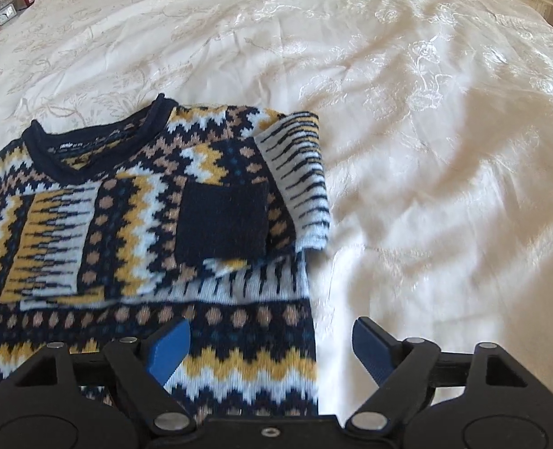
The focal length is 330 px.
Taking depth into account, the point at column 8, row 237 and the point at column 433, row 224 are 37.6 centimeters apart.
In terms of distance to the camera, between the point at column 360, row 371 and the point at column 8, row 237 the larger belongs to the point at column 8, row 237.
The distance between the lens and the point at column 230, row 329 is 19.9 centimeters.
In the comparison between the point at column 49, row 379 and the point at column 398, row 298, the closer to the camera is the point at column 49, row 379.
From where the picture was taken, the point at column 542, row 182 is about 21.9 centimeters away.
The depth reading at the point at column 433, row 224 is 23.5 centimeters.
